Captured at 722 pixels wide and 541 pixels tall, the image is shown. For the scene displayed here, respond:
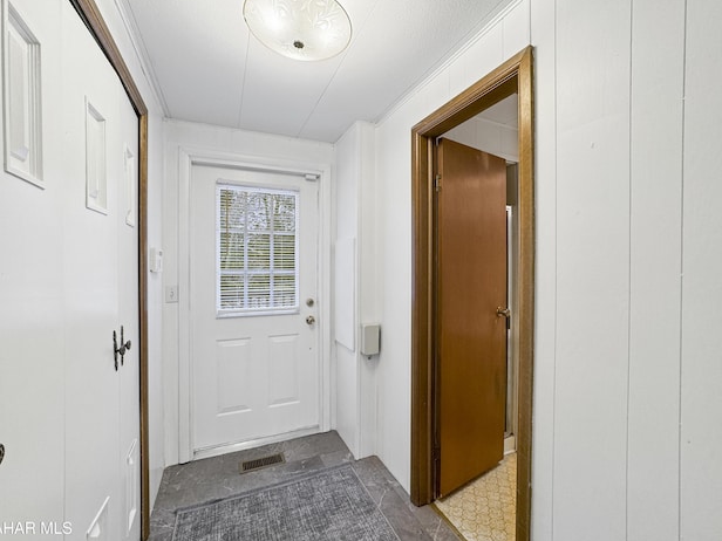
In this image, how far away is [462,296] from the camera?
1.87m

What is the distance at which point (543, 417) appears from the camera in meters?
1.08

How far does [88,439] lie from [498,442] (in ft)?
7.08

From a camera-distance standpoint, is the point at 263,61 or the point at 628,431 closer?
the point at 628,431

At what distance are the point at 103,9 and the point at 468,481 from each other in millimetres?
2766

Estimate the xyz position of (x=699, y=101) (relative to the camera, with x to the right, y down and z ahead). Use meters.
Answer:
(0.75, -0.38, 0.72)

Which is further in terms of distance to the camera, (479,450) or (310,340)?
(310,340)

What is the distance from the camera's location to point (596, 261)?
92cm

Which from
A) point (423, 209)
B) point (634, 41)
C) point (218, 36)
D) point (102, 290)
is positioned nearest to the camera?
point (634, 41)

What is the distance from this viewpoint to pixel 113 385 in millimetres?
1176

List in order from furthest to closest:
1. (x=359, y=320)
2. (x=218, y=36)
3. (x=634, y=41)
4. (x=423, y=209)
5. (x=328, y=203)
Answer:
(x=328, y=203)
(x=359, y=320)
(x=423, y=209)
(x=218, y=36)
(x=634, y=41)

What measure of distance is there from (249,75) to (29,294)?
1.41 meters

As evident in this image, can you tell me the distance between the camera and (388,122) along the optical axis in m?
2.07

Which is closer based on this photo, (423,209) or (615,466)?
(615,466)

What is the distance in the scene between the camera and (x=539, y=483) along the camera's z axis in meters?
1.09

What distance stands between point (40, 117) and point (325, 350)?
6.88 ft

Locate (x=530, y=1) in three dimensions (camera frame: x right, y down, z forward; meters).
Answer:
(0.59, -0.93, 1.13)

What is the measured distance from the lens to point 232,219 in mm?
2353

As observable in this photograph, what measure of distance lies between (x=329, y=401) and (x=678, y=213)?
2.36 meters

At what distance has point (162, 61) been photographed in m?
1.55

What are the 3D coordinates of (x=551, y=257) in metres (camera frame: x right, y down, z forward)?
(0.62, -0.04, 1.05)

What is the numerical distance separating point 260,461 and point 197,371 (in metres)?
0.74

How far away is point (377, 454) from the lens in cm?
219
